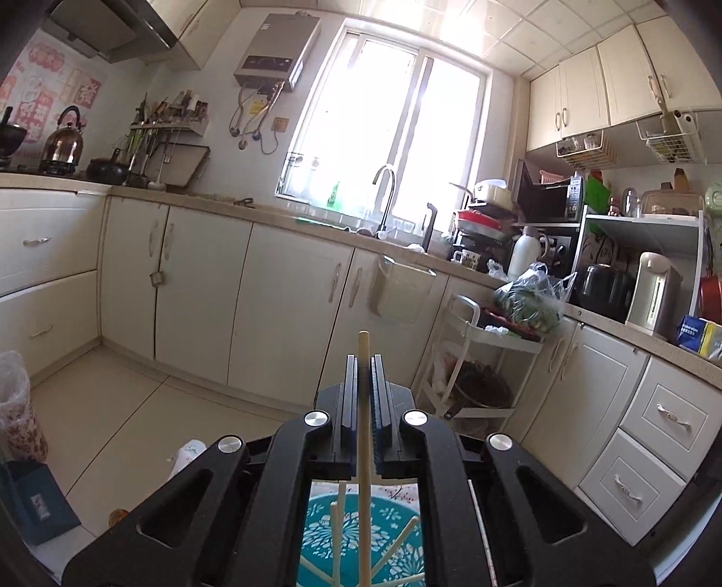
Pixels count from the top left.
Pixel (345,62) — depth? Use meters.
1.332 m
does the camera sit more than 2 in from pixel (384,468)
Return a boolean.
True
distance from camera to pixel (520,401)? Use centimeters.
90.0 cm
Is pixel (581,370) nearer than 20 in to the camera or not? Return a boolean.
False
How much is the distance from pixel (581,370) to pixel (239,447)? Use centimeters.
97.4 cm
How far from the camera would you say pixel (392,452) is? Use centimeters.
7.0 cm
